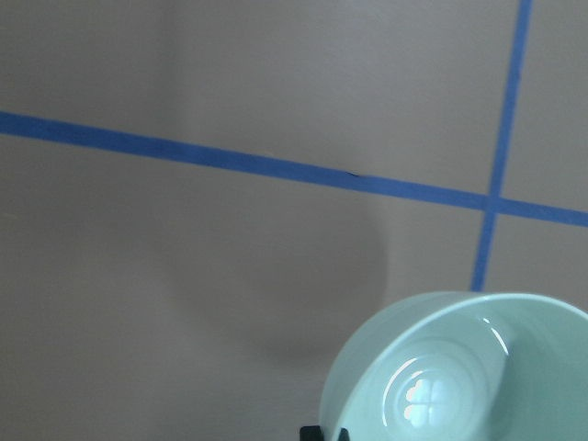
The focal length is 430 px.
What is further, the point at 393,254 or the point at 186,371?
the point at 393,254

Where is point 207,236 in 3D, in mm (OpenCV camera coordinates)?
(-45, 7, 222)

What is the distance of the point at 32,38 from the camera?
0.193 m

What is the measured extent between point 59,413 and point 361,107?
0.735 ft

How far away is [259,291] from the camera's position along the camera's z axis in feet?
0.763

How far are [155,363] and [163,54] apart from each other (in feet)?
0.513

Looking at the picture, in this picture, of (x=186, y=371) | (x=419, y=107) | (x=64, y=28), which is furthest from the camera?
(x=419, y=107)

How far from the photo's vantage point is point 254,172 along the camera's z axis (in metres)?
0.225

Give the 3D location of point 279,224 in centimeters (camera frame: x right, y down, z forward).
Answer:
(-0.8, 0.1, 23.2)

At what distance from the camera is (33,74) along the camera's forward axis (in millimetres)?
195

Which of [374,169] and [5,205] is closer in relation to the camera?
[5,205]

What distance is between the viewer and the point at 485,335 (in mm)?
198

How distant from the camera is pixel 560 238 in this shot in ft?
0.943

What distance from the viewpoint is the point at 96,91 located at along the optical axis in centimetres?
20.3

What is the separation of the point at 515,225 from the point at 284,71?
0.578 ft

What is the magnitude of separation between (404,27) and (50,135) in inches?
7.67

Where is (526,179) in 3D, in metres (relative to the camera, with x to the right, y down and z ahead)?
(0.150, -0.028, 0.275)

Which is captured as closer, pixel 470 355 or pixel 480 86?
pixel 470 355

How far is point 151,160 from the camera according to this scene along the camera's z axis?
0.212 m

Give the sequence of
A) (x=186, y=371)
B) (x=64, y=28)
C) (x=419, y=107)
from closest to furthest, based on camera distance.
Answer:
(x=64, y=28)
(x=186, y=371)
(x=419, y=107)

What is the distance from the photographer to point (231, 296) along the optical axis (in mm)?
229

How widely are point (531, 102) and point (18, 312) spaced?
31.4 cm

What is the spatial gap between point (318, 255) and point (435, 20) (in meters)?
0.152
